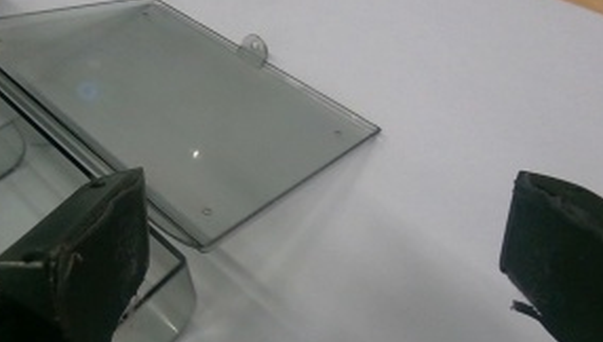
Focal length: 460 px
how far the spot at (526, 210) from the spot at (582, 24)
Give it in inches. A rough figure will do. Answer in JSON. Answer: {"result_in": 11}
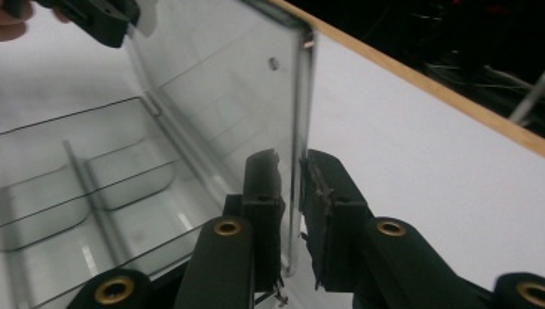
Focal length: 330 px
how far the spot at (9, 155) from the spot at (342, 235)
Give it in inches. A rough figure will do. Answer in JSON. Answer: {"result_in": 9}
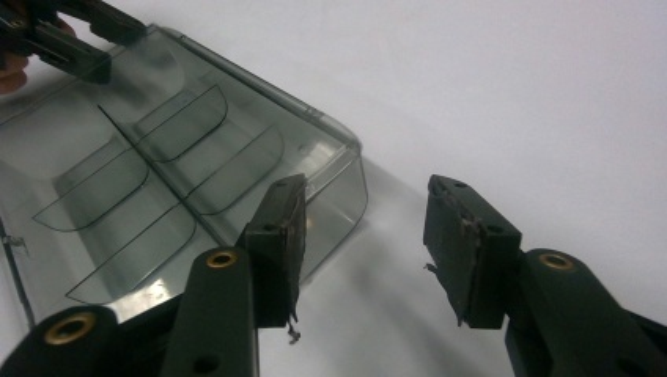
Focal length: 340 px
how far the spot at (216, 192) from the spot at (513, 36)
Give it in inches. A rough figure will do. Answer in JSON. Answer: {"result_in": 8}
